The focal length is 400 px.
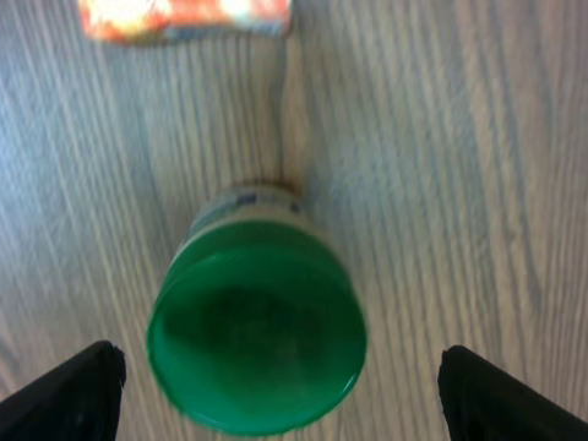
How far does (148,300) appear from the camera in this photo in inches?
7.90

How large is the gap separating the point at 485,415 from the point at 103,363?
0.258 ft

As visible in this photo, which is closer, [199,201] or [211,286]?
[211,286]

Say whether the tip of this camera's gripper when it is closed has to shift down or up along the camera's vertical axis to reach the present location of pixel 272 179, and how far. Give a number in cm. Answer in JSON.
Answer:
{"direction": "up", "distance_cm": 5.4}

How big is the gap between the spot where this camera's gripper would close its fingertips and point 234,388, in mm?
33

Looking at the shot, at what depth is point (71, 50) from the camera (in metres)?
0.16

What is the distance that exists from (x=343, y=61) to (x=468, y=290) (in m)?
0.14

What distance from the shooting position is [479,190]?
0.20 m

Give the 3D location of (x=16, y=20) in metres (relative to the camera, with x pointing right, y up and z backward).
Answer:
(-0.113, 0.081, -0.159)

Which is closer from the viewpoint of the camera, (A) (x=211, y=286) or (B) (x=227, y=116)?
(A) (x=211, y=286)

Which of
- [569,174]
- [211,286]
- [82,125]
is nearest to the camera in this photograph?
[211,286]

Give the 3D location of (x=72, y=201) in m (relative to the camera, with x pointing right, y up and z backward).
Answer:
(-0.103, 0.009, -0.182)

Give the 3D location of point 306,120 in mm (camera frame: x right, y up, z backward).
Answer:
(6, 45, -181)

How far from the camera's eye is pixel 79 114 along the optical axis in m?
0.17

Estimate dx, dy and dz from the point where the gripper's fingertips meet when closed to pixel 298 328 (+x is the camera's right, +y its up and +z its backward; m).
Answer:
(0.002, 0.003, -0.020)

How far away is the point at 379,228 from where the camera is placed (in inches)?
7.85

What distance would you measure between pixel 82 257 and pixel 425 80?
18.2 centimetres

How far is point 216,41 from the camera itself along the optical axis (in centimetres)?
16.8

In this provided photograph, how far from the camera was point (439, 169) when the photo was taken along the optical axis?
19.3 cm

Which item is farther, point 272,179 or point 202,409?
point 272,179

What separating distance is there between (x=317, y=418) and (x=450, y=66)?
15.6 centimetres

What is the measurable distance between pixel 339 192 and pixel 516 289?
0.376 ft

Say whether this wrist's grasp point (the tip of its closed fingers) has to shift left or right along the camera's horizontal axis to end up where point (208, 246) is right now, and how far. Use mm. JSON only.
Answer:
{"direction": "left", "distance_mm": 24}

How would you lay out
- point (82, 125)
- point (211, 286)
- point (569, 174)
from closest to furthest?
point (211, 286)
point (82, 125)
point (569, 174)

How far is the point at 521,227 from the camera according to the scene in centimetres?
20.6

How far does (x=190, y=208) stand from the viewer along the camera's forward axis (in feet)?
0.62

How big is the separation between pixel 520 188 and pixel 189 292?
0.565 feet
